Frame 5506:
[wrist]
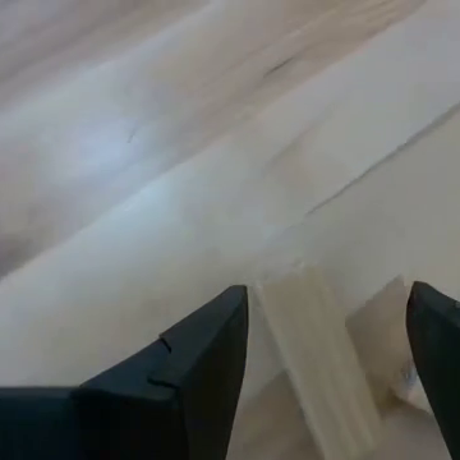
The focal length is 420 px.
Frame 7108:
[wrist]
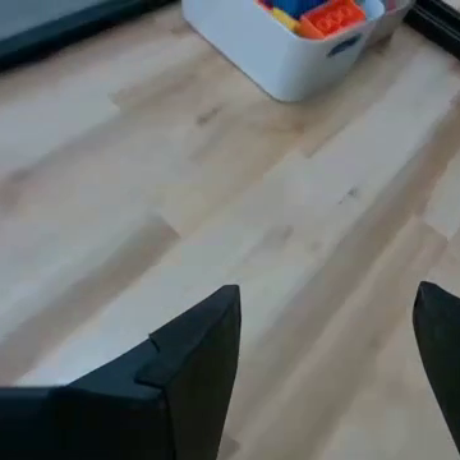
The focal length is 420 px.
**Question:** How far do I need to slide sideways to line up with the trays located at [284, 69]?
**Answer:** 0.6 inches to the left

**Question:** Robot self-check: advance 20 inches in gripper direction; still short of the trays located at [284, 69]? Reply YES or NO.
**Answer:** NO

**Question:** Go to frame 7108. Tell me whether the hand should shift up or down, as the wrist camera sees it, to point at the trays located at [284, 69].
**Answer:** up

